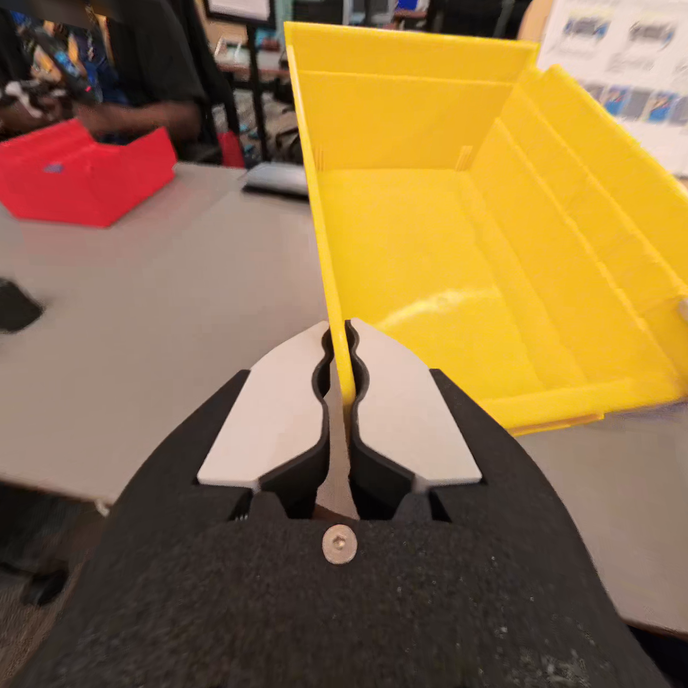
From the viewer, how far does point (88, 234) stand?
1.747 feet

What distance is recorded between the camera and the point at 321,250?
0.128 m

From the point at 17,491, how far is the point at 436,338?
128.8 cm

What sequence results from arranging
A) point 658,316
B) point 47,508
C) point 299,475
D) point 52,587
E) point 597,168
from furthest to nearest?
point 47,508
point 52,587
point 597,168
point 658,316
point 299,475

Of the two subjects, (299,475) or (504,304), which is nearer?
(299,475)

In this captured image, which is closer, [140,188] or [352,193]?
[352,193]

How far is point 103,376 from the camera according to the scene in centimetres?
31.5

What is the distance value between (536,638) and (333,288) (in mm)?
107

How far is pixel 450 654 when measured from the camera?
0.038m

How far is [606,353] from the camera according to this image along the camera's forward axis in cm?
19.8

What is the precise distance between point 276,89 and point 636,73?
7.886 feet

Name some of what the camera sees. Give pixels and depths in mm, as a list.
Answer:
- grey table [167, 297]: 400 mm
- red box [85, 175]: 484 mm
- yellow box [428, 260]: 255 mm

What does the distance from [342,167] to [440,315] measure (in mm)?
186

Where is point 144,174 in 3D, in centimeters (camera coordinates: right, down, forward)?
(-42.2, -35.8, 61.1)

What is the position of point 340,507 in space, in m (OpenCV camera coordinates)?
(-0.003, 0.138, 0.243)

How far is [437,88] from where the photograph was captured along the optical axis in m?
0.251

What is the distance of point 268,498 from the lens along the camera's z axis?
5.9 centimetres

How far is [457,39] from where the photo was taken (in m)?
0.227
